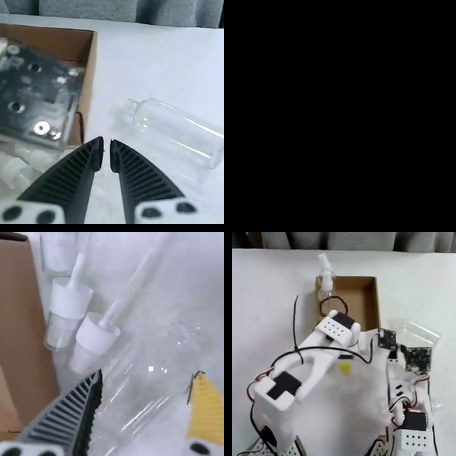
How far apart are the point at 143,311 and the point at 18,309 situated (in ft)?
0.289

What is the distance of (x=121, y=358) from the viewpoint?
0.568 feet

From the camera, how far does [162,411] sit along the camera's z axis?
0.597 feet

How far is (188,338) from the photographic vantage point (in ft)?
0.497

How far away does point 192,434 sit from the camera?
0.082 meters

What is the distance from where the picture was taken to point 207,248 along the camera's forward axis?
0.128m

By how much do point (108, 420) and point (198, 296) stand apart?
0.135 m

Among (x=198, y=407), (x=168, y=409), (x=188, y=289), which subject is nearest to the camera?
(x=198, y=407)

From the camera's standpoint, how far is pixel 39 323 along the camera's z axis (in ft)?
0.566

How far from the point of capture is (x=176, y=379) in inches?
6.56

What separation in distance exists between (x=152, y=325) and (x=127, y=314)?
0.020 metres

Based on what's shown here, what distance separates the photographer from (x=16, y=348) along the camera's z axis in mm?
151

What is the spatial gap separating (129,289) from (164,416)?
11.2 cm

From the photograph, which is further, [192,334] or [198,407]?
[192,334]

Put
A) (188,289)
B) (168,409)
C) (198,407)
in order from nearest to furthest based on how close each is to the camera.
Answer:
(198,407) < (188,289) < (168,409)

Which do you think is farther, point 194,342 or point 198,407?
point 194,342

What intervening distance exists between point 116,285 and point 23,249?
2.74 inches

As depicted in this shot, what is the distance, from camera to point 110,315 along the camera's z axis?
15.8cm

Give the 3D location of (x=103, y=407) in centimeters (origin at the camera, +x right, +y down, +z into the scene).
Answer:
(-0.8, 5.9, 19.6)

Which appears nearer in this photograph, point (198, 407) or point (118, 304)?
point (198, 407)

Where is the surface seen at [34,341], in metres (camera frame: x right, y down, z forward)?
(-0.061, -0.002, 0.169)

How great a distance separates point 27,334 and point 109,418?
0.346ft

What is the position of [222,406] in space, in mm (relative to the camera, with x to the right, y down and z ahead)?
(49, 28, 92)
